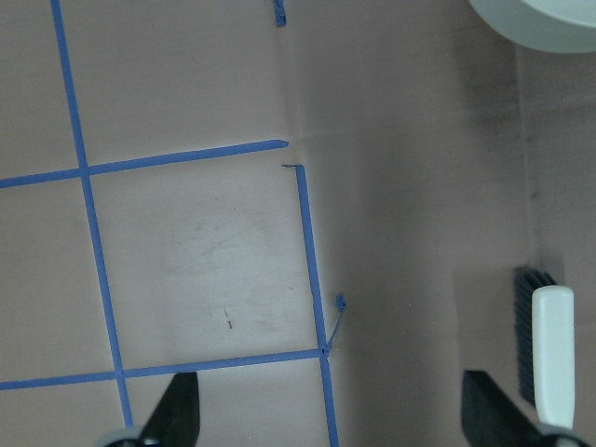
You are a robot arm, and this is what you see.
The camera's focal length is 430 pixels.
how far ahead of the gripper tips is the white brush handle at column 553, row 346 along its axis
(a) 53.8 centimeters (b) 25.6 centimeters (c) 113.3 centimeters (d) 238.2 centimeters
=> (b) 25.6 centimeters
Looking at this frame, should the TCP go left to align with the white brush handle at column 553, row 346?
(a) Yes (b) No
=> (b) No
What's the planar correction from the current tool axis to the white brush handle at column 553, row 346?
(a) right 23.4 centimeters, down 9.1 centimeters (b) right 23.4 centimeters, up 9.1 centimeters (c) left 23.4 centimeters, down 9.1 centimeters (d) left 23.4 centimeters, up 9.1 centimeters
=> (a) right 23.4 centimeters, down 9.1 centimeters
